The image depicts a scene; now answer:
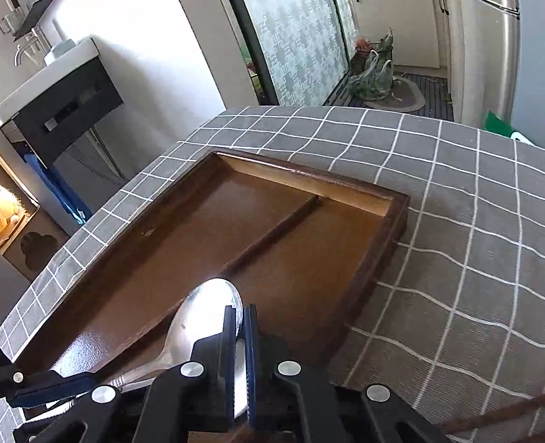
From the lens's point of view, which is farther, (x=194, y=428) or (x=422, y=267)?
(x=422, y=267)

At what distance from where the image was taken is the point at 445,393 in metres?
0.104

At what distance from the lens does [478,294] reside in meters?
0.133

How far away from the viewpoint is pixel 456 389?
0.340ft

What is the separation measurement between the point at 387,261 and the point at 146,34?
2.288 ft

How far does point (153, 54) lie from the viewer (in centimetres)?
57.2

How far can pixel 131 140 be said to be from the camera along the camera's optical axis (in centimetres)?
92.4

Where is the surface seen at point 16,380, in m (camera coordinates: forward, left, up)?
(0.092, 0.139, -0.087)

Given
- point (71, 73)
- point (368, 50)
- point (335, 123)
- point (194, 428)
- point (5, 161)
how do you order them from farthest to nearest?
point (368, 50)
point (5, 161)
point (71, 73)
point (335, 123)
point (194, 428)

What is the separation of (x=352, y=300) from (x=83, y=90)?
894 mm

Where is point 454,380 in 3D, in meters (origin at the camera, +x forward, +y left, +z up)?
(0.107, -0.095, -0.077)

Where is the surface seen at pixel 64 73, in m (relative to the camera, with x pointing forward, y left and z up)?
(0.563, 0.557, 0.429)

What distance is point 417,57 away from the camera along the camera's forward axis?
1492 millimetres

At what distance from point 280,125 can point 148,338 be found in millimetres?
250

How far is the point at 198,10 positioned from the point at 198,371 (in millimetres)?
658

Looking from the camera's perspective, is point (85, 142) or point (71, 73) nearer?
point (71, 73)

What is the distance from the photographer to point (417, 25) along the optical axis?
1318mm

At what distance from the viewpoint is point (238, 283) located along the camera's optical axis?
0.172 m

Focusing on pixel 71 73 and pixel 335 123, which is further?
pixel 71 73

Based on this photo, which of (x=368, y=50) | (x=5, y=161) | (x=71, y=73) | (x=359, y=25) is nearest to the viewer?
(x=71, y=73)

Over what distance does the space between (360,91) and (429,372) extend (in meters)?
1.587

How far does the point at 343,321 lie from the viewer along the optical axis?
126 mm

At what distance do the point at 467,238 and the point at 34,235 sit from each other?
4.042 feet
